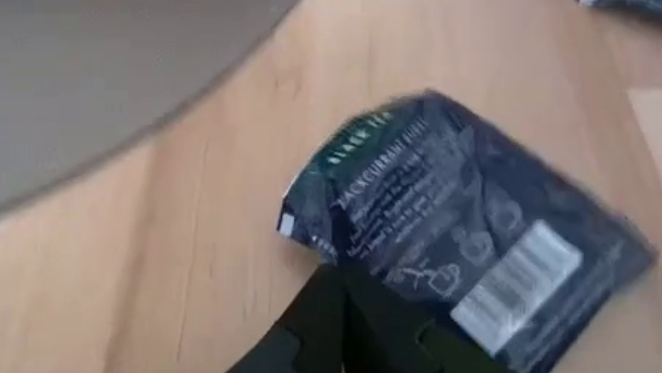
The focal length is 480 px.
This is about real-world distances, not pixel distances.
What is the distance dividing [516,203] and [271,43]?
0.090 metres

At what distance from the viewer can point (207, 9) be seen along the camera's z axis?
16.4cm

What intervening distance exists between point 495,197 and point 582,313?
3.0 cm

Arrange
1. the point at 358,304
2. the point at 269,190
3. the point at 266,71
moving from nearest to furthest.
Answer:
1. the point at 358,304
2. the point at 269,190
3. the point at 266,71

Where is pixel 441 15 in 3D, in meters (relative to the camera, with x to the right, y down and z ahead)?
(0.036, -0.056, 0.163)

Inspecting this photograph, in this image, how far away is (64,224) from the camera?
0.397 feet

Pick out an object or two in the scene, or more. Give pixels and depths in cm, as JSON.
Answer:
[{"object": "dark navy tea sachet", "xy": [470, 231], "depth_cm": 10.9}]

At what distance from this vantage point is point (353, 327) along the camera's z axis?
83mm

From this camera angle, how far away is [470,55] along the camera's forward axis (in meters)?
0.153

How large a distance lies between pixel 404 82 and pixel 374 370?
0.315 feet

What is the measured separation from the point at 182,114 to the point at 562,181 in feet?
0.338

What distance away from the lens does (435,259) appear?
0.107 metres

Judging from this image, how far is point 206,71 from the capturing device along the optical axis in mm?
149

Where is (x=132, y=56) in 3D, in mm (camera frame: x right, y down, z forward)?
(-64, -42, 152)

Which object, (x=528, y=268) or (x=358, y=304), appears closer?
(x=358, y=304)

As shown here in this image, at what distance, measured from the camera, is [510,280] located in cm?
10.4

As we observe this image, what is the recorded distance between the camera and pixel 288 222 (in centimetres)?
11.0
